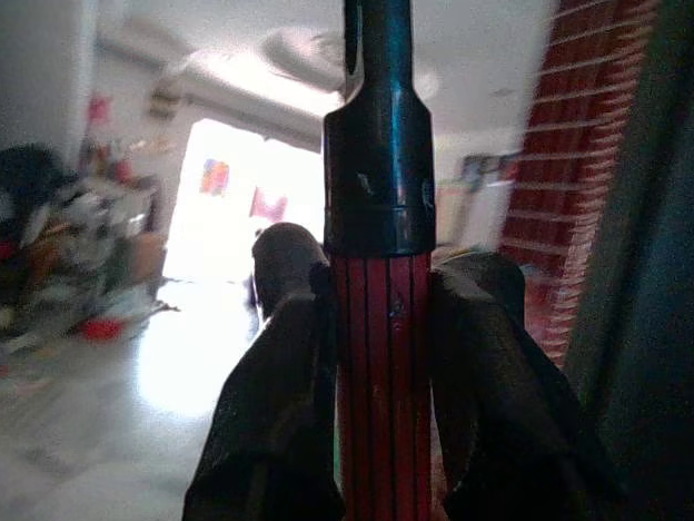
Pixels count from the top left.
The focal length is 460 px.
Estimate depth: the red ribbed handle at <380, 391>. In meters, please. Return JSON. Answer: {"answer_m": 0.091}
Estimate depth: the spot at <387, 27>. In meters, please. Return JSON. Answer: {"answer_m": 0.080}
Estimate depth: the spot at <548, 300>. In meters, please. Return JSON. Answer: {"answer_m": 0.693}
